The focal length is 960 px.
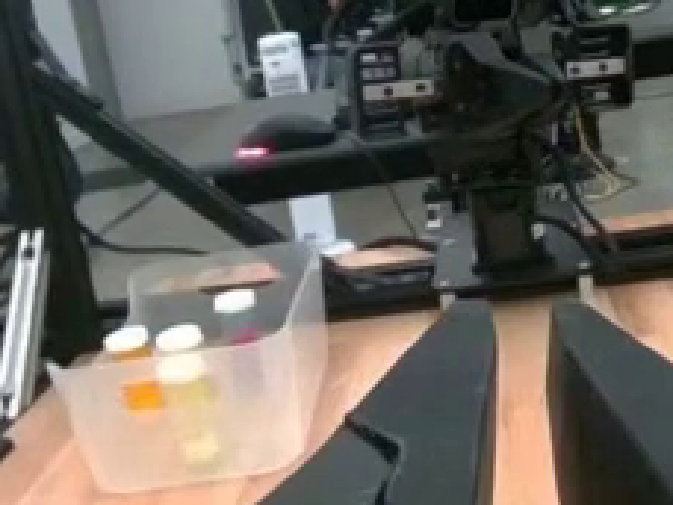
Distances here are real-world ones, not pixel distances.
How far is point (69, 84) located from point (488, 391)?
741mm

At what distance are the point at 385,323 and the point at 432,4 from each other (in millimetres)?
257

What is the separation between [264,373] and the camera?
0.544 metres

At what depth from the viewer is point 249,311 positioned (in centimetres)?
66.6

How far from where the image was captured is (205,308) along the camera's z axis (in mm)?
716

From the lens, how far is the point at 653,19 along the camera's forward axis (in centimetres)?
120.5

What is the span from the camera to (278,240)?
0.821 m

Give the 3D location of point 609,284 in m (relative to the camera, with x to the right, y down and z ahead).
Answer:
(0.215, 0.025, 0.731)

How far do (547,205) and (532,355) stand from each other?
0.611 ft

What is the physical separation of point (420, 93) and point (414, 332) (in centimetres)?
21.9

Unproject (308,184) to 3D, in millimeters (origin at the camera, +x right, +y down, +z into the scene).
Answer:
(-31, -85, 1176)

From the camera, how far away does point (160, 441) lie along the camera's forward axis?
21.98 inches

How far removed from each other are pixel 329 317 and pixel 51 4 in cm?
482.0

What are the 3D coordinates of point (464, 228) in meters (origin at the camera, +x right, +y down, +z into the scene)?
(0.117, -0.022, 0.850)

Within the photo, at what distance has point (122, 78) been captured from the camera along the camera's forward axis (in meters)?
5.431

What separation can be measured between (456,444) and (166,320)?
65.8 centimetres

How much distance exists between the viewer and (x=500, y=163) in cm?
72.9

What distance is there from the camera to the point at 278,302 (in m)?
0.697
